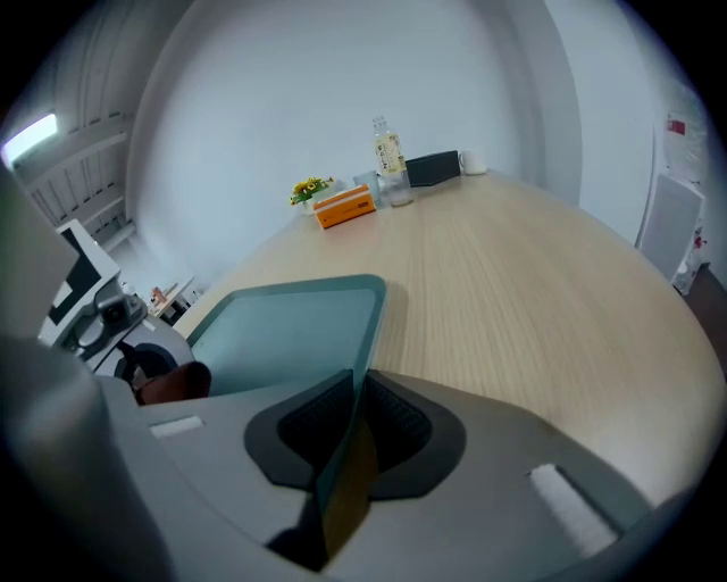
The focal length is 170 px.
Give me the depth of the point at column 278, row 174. 82.4 centimetres
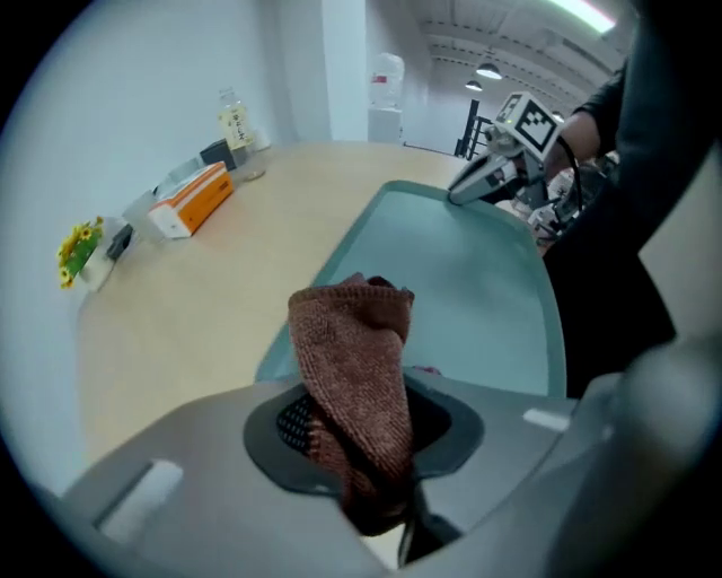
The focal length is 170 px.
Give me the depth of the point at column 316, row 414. 7.5 centimetres
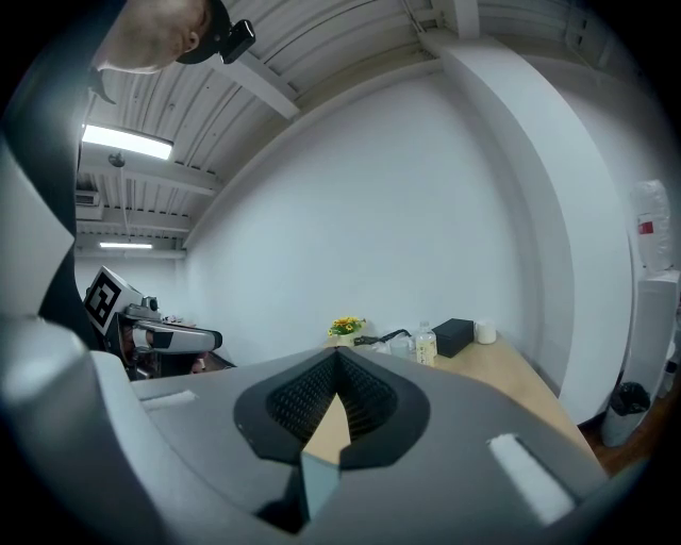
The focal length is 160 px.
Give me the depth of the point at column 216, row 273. 196.0 centimetres
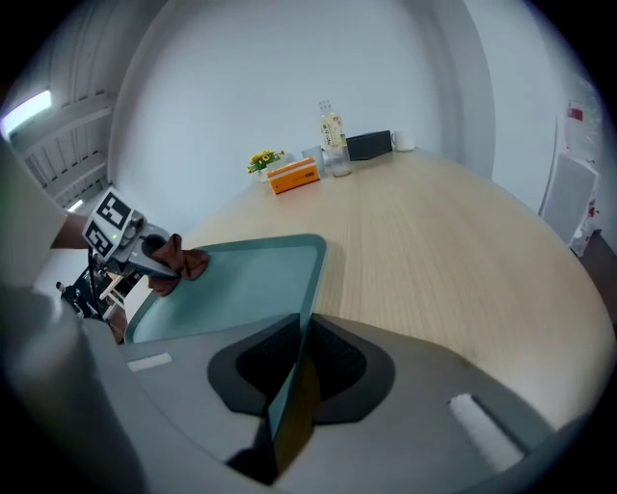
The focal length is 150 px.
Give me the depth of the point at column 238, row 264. 19.6 centimetres
